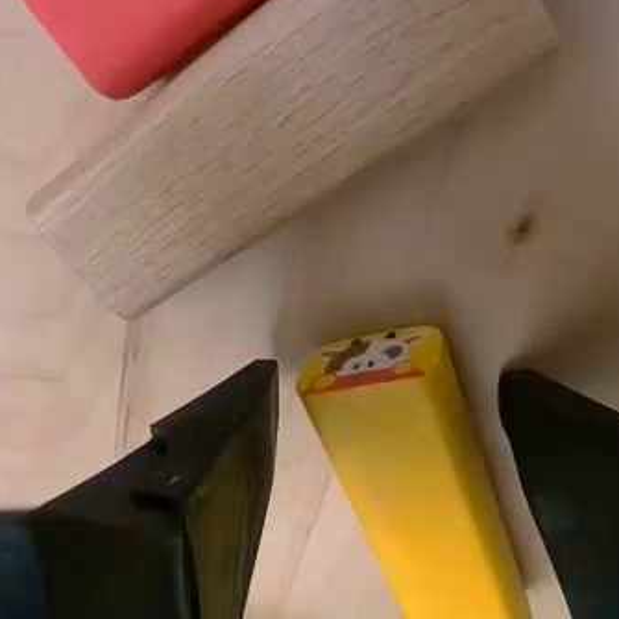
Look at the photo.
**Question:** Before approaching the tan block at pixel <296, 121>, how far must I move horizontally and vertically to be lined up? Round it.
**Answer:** left 1 inch, up 2 inches

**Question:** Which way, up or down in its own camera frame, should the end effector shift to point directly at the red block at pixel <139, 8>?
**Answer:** up

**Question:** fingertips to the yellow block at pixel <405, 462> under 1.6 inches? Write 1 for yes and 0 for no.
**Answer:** 1

